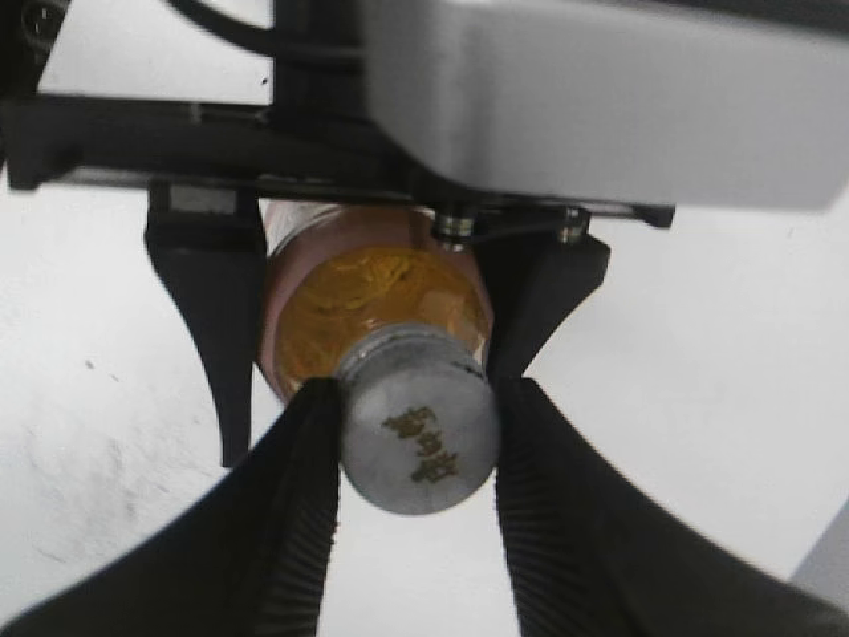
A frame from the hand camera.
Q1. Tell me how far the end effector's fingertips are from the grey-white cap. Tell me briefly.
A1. About 1.3 cm.

